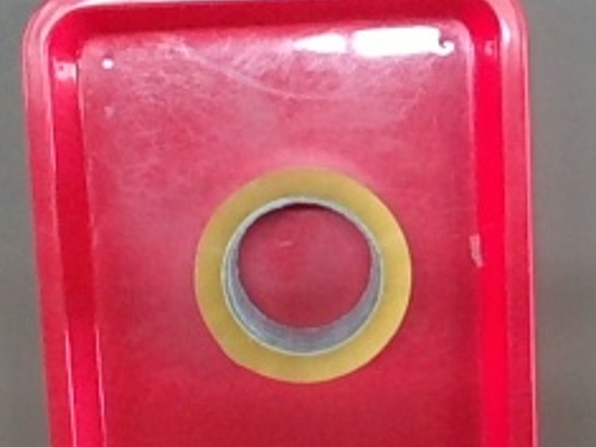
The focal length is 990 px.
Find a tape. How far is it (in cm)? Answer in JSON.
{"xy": [292, 354], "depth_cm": 51.3}
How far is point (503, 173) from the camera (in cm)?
53.2
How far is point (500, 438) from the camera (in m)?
0.553
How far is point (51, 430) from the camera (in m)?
0.546
